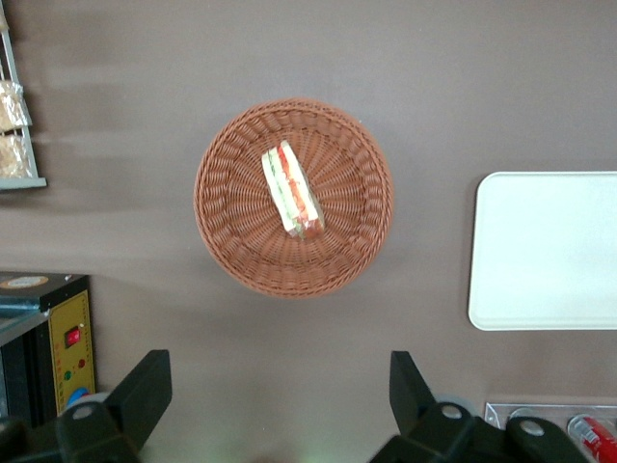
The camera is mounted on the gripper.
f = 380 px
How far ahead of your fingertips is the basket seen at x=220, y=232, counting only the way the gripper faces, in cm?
42.2

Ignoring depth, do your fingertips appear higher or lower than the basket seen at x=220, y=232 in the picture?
lower

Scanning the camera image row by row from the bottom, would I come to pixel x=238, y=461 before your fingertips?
yes

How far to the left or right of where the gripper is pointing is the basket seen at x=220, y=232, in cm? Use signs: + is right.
-12.6

